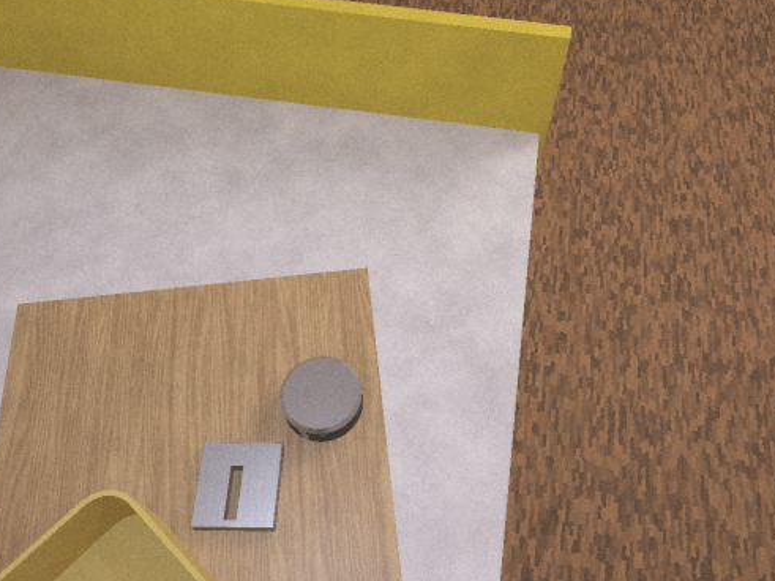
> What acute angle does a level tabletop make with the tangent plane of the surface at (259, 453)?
~0 degrees
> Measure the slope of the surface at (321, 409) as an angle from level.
~0 degrees
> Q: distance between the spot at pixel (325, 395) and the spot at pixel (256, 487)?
~0.11m
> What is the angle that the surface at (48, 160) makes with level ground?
~0 degrees
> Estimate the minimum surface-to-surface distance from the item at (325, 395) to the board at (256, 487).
~0.02m
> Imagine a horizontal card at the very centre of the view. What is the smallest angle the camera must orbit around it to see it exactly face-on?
~29 degrees
